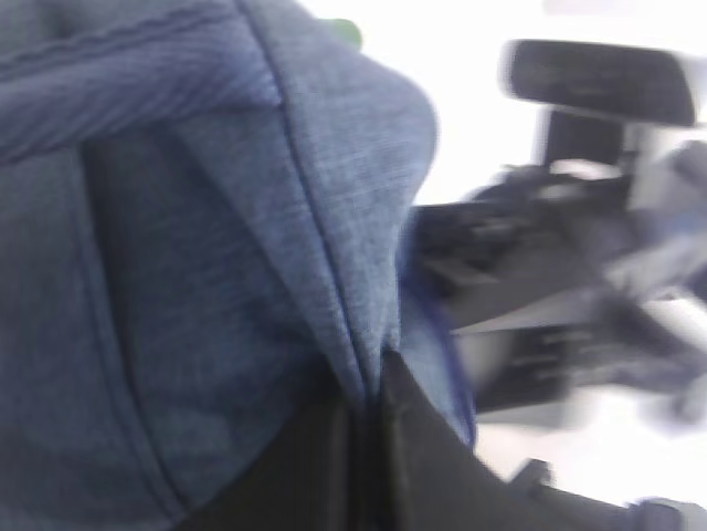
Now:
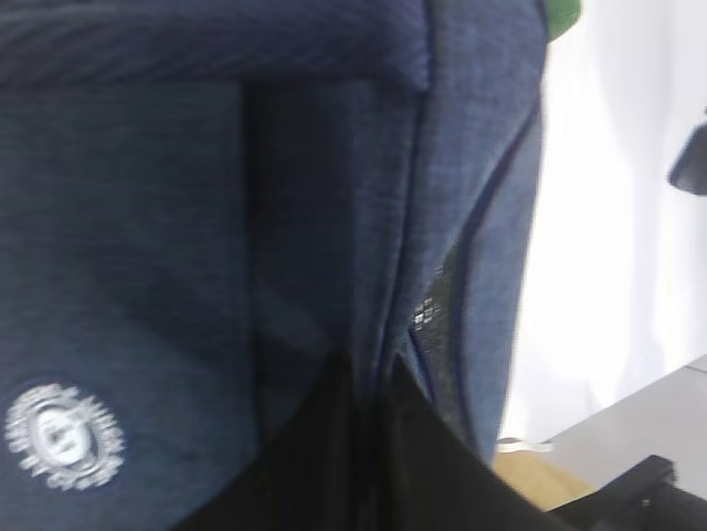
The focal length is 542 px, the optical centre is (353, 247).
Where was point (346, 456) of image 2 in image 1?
on the gripper
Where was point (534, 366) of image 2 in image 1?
hidden
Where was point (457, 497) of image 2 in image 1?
on the gripper
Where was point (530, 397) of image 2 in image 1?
hidden
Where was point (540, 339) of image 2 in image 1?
hidden
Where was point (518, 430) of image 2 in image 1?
hidden
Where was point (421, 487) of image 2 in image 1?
on the gripper
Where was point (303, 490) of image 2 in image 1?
on the gripper
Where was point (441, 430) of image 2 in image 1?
on the gripper
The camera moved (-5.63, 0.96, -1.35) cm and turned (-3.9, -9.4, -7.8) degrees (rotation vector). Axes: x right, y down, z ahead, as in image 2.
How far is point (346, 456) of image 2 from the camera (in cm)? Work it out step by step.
Same point in image 1: it moves with the camera, so can't triangulate
Depth ≈ 8.1 cm
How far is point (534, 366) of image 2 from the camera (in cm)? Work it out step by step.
Same point in image 1: hidden, so can't triangulate
Depth ≈ 47.7 cm
